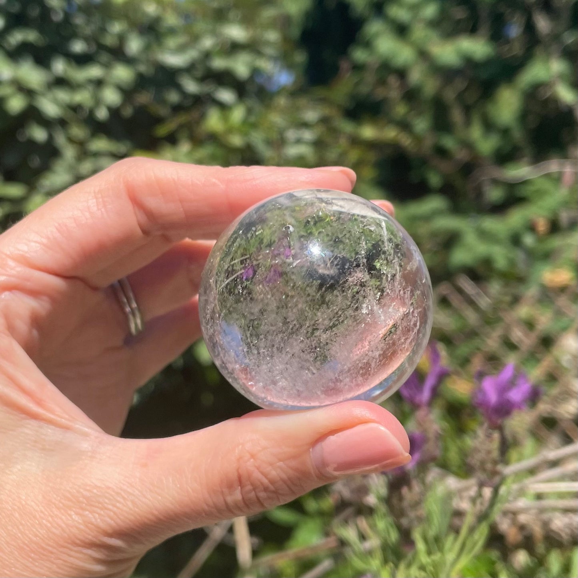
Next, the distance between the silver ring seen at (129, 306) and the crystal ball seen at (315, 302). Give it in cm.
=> 8.1 centimetres.
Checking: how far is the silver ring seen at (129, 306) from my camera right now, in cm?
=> 19.7 centimetres.
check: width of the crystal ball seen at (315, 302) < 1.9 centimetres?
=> No.
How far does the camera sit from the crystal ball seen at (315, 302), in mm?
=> 130 millimetres.
